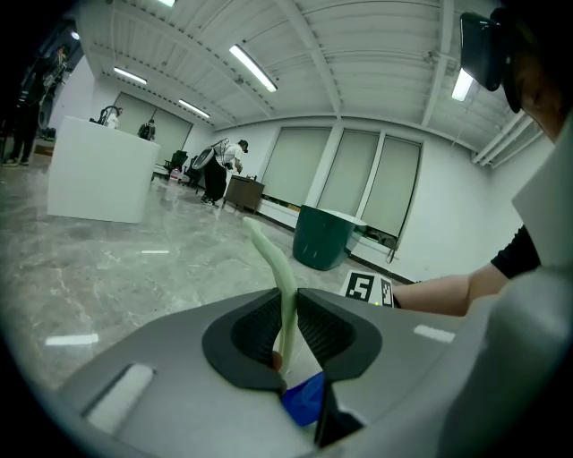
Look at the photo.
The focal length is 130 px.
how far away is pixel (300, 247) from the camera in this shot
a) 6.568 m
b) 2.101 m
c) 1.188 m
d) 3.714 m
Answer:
c) 1.188 m
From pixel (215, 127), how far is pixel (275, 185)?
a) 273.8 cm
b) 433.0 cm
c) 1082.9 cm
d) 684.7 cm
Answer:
b) 433.0 cm
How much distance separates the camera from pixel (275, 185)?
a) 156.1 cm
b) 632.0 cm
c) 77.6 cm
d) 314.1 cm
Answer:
d) 314.1 cm
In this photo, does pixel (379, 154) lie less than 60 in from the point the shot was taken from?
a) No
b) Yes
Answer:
a) No
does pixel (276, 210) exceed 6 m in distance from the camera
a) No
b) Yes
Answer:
a) No
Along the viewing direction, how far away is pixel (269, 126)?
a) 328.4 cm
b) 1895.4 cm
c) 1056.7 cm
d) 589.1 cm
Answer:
a) 328.4 cm
